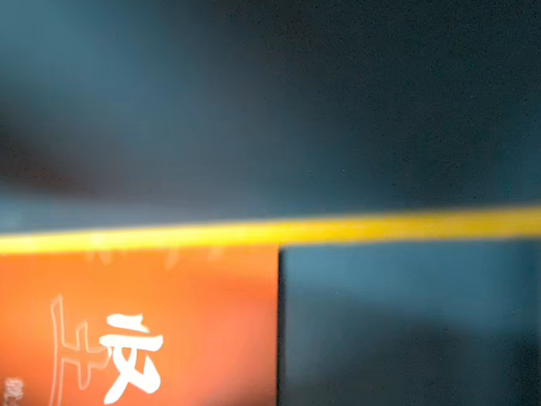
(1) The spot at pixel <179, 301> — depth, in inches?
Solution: 4 inches.
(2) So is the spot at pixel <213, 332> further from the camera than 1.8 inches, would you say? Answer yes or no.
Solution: Yes.
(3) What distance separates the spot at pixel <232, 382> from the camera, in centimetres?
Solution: Maybe 11 centimetres.
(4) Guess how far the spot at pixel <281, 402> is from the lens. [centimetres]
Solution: Approximately 11 centimetres.
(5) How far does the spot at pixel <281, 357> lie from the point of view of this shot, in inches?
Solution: Estimated at 4 inches.
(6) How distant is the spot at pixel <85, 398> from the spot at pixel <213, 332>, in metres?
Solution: I get 0.04 metres.
